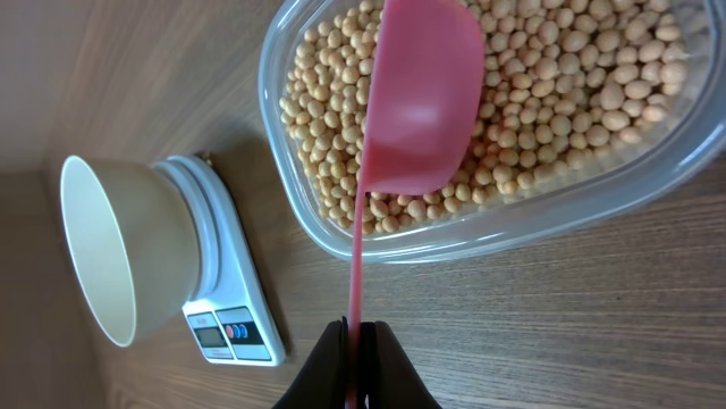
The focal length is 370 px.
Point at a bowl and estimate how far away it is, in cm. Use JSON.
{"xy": [127, 217], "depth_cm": 26.4}
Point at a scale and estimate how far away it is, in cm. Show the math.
Location: (228, 314)
Edges: (173, 157), (245, 364)
Size in the image = √((245 − 173)² + (364 − 157)²) = 219 px
Actual size ≈ 21.2 cm
Depth = focal length × actual size ÷ size in the image = 370 × 21.2 ÷ 219 = 35.8 cm
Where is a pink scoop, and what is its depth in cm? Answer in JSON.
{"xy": [429, 52], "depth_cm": 10.5}
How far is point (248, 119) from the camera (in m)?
0.31
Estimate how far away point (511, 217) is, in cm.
11.3
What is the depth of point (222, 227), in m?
0.32
